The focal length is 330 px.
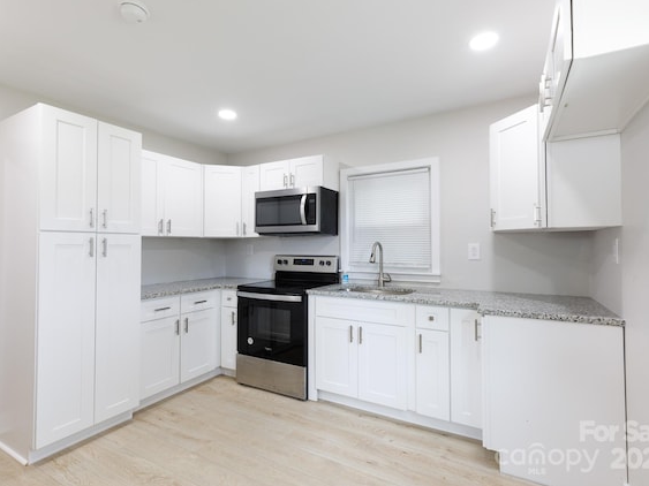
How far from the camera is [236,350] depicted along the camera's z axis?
3.16 metres

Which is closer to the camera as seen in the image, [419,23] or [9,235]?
[419,23]

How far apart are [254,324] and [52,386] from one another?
143 cm

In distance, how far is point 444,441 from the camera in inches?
85.7

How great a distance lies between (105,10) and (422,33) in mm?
1622

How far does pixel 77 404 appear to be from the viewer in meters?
2.15

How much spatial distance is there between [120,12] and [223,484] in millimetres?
2482

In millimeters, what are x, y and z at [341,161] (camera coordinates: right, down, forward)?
(178, -828, 3373)

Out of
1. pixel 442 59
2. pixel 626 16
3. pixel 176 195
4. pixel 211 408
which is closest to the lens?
pixel 626 16

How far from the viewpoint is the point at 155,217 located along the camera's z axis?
3.01 metres

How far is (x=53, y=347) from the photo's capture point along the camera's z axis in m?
2.03

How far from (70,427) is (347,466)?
175cm

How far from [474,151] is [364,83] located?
109 centimetres

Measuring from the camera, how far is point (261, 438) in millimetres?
2236

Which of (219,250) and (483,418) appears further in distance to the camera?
(219,250)

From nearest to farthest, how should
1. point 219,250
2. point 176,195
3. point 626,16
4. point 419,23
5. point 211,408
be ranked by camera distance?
1. point 626,16
2. point 419,23
3. point 211,408
4. point 176,195
5. point 219,250

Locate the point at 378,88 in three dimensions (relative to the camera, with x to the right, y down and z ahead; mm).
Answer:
(399, -1140, 2429)

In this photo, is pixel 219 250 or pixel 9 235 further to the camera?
pixel 219 250

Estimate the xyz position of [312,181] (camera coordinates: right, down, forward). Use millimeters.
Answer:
(-109, -589, 3167)

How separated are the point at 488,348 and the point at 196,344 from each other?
2.46 m

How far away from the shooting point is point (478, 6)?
160cm

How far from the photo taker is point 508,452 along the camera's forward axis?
1.83 metres

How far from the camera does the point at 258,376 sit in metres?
2.98
